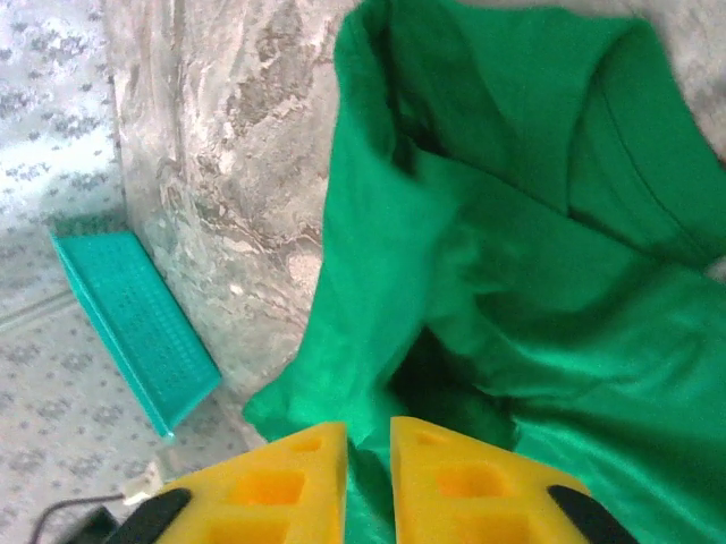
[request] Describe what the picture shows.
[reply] A yellow gripper is over a crumpled green garment on a shiny, marble-patterned surface, with a teal basket off to the left.
[request] Which one's nearer, the green t-shirt seen at (511, 285) or point (692, 333)?
[reply] I'd say point (692, 333).
[request] Which is at less depth: point (692, 118) or point (212, 479)?
[reply] Point (212, 479) is nearer the lens.
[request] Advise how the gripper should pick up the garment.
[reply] Pinch a raised fold gently
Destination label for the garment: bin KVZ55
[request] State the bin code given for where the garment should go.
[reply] KVZ55
[request] distance from the green t-shirt seen at (511, 285) to point (692, 333) (inches)?
[reply] Straight line: 2.5 inches.
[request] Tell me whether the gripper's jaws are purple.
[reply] No, they are yellow.
